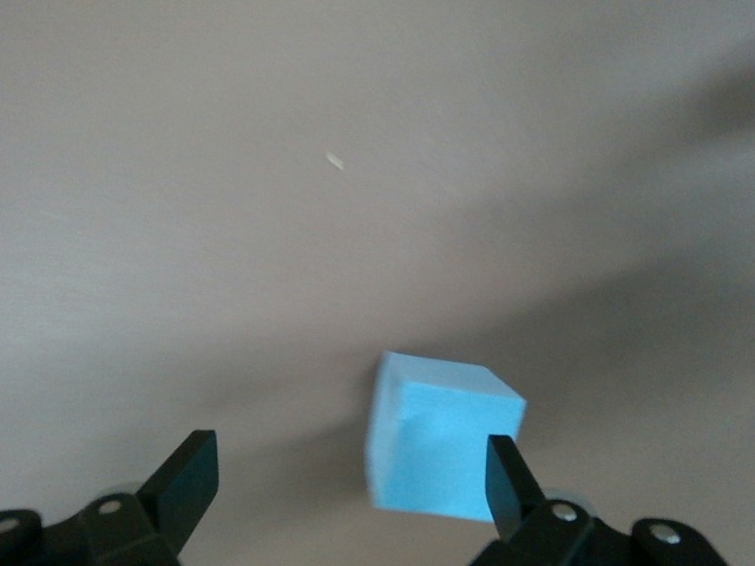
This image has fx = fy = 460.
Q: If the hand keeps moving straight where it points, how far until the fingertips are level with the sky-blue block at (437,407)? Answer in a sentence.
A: Counting only the direction the gripper points, the sky-blue block at (437,407) is ahead of the jaw tips by 0.03 m.
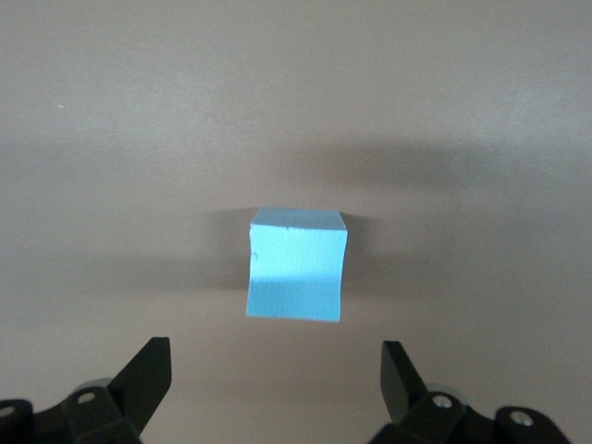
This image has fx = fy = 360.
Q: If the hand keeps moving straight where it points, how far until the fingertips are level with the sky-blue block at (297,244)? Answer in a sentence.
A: Counting only the direction the gripper points, the sky-blue block at (297,244) is ahead of the jaw tips by 0.05 m.
